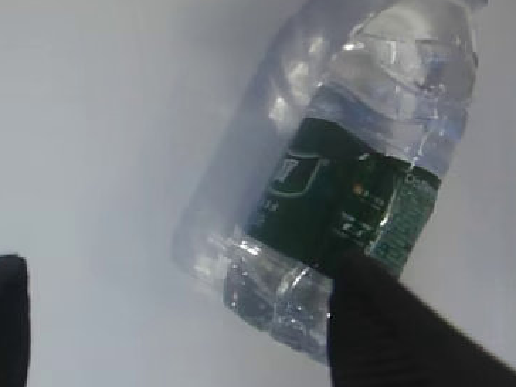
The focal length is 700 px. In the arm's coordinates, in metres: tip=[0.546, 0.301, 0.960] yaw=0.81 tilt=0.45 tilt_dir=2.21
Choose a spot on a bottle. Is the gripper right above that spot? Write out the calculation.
Bottle: at (359, 172)
Going straight down, the gripper lands at: (137, 224)
Offset right in the picture ≈ 0.079 m
Offset up in the picture ≈ 0.023 m
Picture right, in the arm's axes = (cos(yaw), sin(yaw)) = (cos(0.81), sin(0.81)) = (0.689, 0.724)
Picture up, in the arm's axes = (-sin(yaw), cos(yaw)) = (-0.724, 0.689)
Move = offset right × picture right + offset up × picture up = 0.079 × (0.689, 0.724) + 0.023 × (-0.724, 0.689) = (0.038, 0.073) m
Goal = tip + move = (0.546, 0.301) + (0.038, 0.073) = (0.584, 0.374) m
Length of the move = √(0.038² + 0.073²) = 0.082 m
Lined up (within 0.02 m)? 0.082 ≥ 0.02, so no
